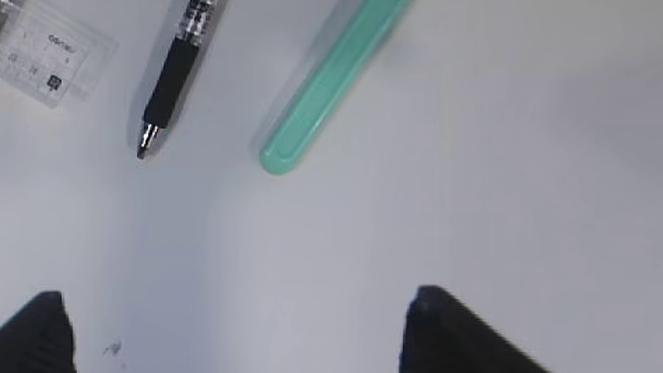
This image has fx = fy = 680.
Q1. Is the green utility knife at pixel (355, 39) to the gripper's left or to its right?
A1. Right

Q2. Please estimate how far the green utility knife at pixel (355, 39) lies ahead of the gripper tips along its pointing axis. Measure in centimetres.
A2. ~18.0 cm

